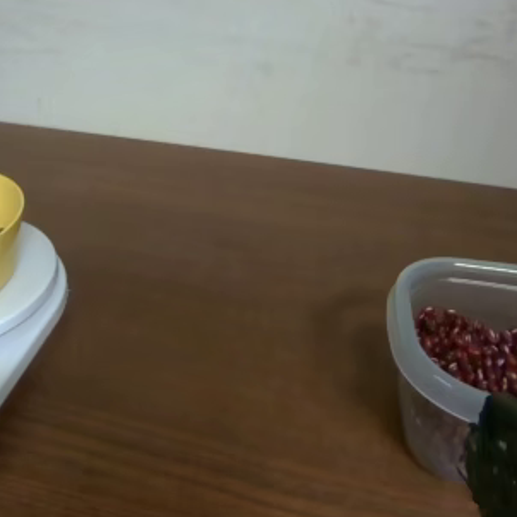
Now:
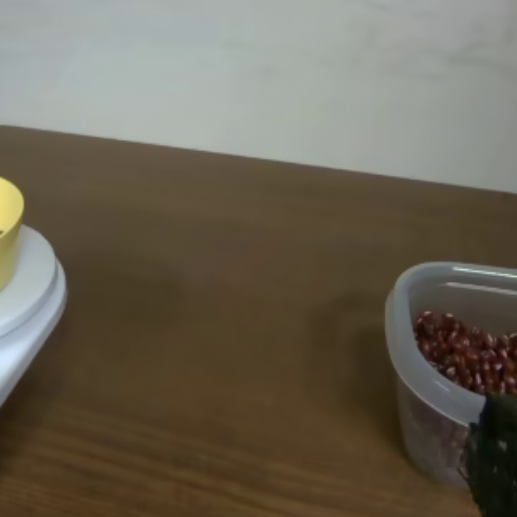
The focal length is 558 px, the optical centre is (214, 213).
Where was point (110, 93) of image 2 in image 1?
[110, 90]
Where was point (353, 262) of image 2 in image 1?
[354, 258]
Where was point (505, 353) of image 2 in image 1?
[508, 349]
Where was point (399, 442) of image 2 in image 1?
[401, 438]
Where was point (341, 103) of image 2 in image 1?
[342, 99]
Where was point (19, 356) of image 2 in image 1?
[20, 354]
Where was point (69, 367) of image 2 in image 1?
[70, 364]
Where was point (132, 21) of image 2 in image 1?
[132, 17]
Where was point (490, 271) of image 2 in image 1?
[492, 266]
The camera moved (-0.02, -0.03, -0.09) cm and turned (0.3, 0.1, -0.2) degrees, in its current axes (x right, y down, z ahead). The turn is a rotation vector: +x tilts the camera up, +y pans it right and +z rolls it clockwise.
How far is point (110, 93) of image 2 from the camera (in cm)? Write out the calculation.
Match in image 1: (110, 90)
Lens distortion: small
Corrected for the turn = (110, 90) rotated by (-0.3, -0.1, 0.2) degrees = (110, 93)
Shift in x = 110 − 110 = 0 px, too small to triangulate
Depth ≈ 63.8 cm
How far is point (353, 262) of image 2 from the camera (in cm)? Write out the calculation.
Match in image 1: (354, 258)
Lens distortion: small
Corrected for the turn = (354, 258) rotated by (-0.3, -0.1, 0.2) degrees = (353, 261)
Shift in y = 261 − 262 = -1 px, too small to triangulate
Depth ≈ 45.7 cm
